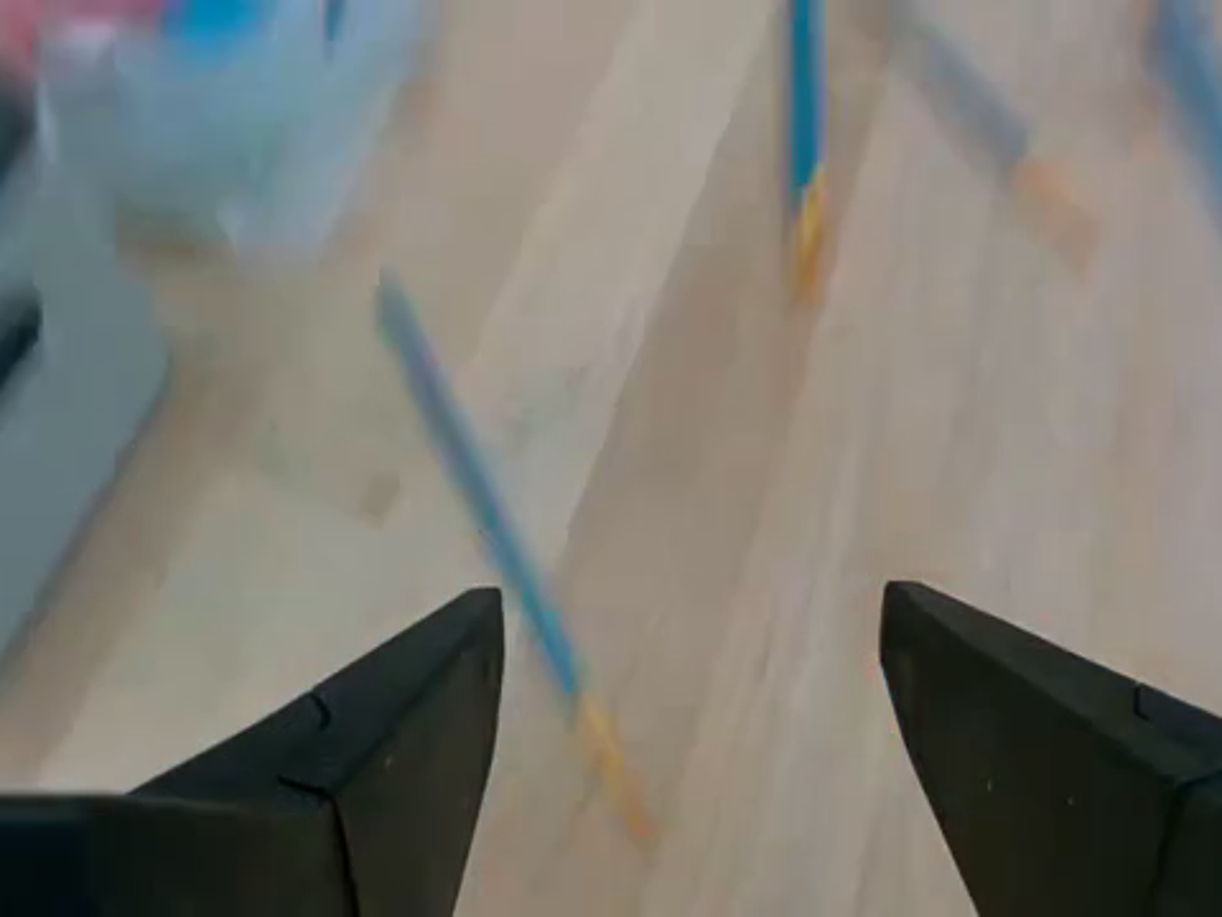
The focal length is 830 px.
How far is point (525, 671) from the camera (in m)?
0.206
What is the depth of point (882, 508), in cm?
23.1
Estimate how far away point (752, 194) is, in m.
0.272
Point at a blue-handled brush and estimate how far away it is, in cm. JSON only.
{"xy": [395, 317], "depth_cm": 24.3}
